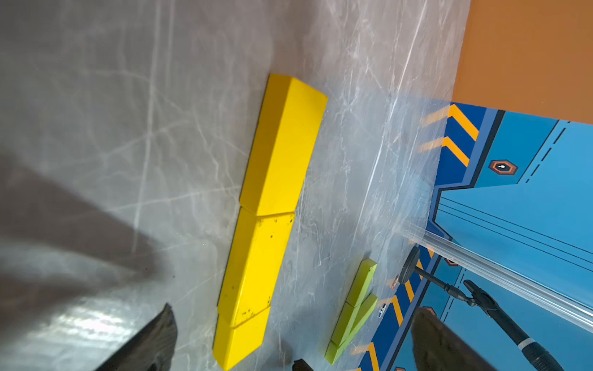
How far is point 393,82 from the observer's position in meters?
0.210

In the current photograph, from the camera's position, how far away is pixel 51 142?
0.063m

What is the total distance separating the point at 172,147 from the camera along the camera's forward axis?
0.087 metres

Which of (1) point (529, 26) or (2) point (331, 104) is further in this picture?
(1) point (529, 26)

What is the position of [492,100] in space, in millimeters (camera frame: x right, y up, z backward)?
(314, 128, -389)

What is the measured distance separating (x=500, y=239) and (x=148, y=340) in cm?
83.5

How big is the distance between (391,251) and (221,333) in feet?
1.380

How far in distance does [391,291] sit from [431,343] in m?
0.699

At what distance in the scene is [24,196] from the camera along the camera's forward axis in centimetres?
6.3

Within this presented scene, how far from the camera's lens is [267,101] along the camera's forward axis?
0.108 metres

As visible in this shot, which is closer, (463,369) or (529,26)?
(463,369)

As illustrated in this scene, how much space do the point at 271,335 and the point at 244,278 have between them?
0.351 ft

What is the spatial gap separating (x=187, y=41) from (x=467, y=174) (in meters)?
0.629

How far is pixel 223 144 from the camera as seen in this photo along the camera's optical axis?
103 millimetres

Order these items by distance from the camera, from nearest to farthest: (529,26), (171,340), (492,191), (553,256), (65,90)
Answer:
(65,90) → (171,340) → (529,26) → (492,191) → (553,256)

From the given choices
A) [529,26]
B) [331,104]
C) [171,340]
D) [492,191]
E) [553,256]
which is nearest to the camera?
[171,340]

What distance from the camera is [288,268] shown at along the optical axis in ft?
0.602

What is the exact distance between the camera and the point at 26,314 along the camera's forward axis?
0.072 meters

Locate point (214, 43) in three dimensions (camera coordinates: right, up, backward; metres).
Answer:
(-0.029, 0.047, -0.085)

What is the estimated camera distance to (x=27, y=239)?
0.066 metres

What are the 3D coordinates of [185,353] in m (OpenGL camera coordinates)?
(-0.059, -0.084, -0.130)

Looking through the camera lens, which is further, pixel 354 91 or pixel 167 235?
pixel 354 91

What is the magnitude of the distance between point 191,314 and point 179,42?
0.115 meters
